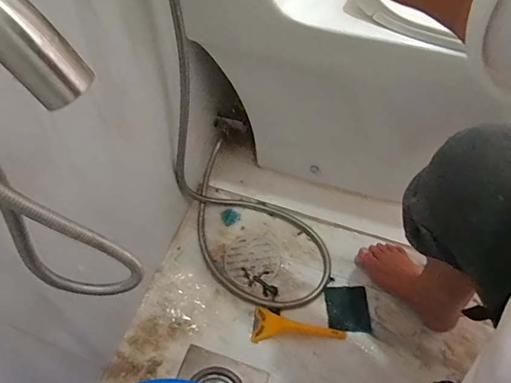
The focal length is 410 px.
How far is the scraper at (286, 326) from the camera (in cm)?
72.5
